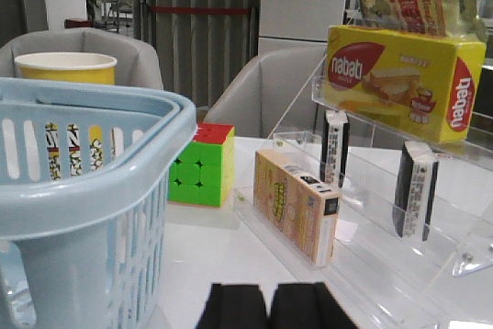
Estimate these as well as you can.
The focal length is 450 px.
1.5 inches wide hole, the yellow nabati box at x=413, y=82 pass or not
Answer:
no
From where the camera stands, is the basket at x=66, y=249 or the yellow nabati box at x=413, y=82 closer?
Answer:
the basket
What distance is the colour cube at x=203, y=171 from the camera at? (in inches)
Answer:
23.0 inches
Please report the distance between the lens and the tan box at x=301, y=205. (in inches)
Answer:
18.9 inches
